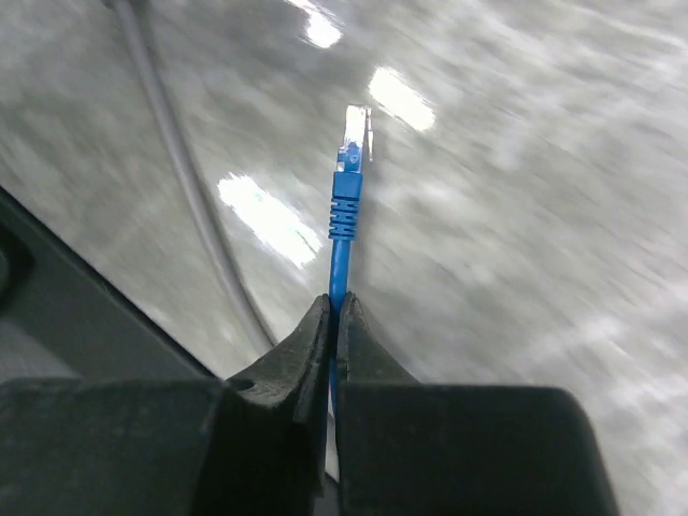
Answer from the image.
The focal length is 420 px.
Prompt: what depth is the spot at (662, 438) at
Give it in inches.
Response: 6.1 inches.

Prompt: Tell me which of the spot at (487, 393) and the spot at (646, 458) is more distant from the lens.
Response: The spot at (646, 458).

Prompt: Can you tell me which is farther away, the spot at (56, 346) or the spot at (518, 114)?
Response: The spot at (56, 346).

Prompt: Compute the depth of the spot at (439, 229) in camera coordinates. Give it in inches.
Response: 6.1 inches.

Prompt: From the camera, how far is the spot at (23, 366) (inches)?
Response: 6.8 inches.

